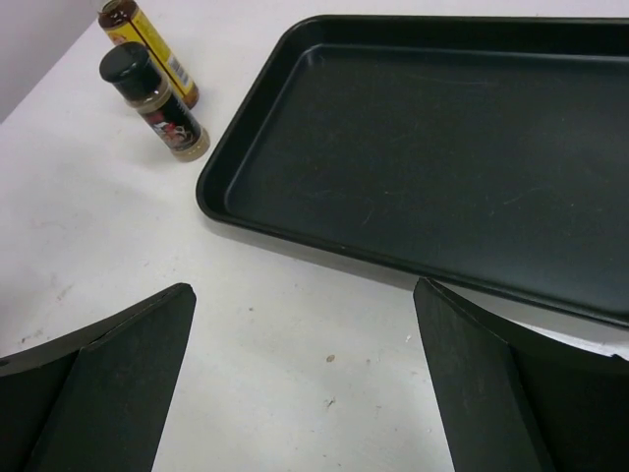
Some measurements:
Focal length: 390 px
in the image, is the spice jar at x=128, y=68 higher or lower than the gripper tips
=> The spice jar at x=128, y=68 is higher in the image.
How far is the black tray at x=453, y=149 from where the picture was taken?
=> Depth: 30.2cm.
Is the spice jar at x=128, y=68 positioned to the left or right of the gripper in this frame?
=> From what I can see, left.
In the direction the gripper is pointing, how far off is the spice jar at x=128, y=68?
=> Still 20.1cm.
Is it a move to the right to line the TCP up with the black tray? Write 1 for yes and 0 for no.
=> 1
